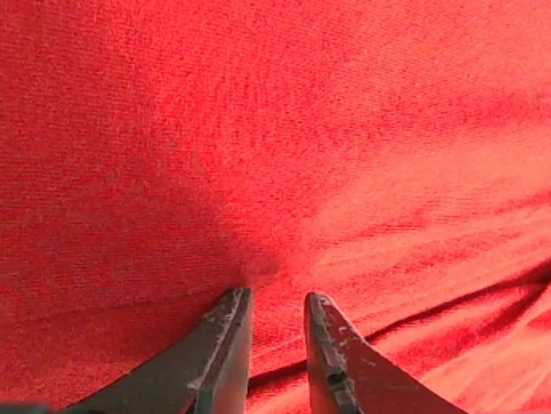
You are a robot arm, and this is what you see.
(1) Please find the distance between the red cloth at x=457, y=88 and the gripper's fingertips. [cm] Don't use digits.
Solution: seven centimetres
